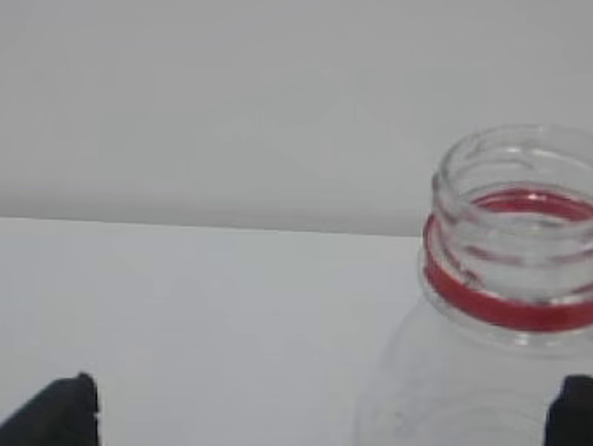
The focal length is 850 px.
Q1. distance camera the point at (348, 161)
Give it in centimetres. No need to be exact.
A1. Approximately 46 cm.

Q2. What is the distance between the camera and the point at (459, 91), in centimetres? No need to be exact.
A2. Approximately 43 cm.

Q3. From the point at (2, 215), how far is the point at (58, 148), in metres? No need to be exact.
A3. Approximately 0.07 m.

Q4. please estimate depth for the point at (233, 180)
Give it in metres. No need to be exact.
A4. Approximately 0.48 m.

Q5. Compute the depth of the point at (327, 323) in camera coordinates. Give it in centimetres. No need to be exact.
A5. Approximately 41 cm.

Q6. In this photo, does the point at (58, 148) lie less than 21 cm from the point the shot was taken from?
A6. No.

